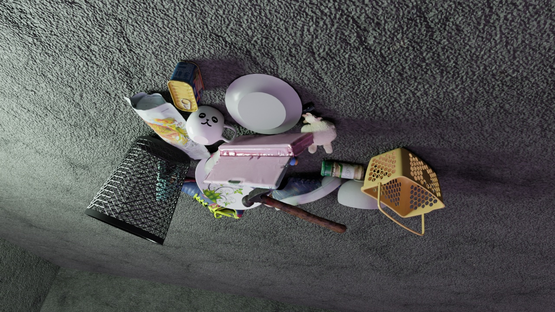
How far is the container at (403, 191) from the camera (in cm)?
97.0
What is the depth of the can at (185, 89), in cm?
85.2
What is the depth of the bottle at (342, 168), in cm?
105.1
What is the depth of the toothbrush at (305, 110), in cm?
92.9
